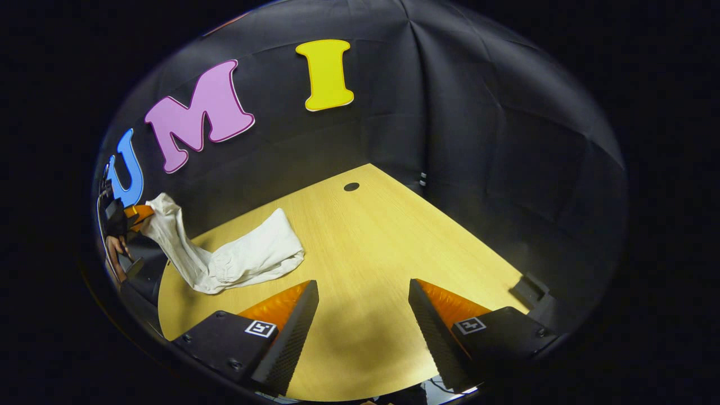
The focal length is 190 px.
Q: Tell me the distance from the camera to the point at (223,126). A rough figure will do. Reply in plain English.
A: Along the camera's viewing axis, the point at (223,126) is 36 centimeters out.
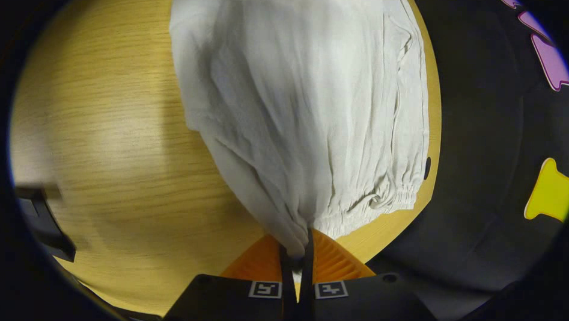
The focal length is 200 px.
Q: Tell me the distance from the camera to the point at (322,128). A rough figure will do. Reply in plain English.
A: Along the camera's viewing axis, the point at (322,128) is 14 centimeters out.
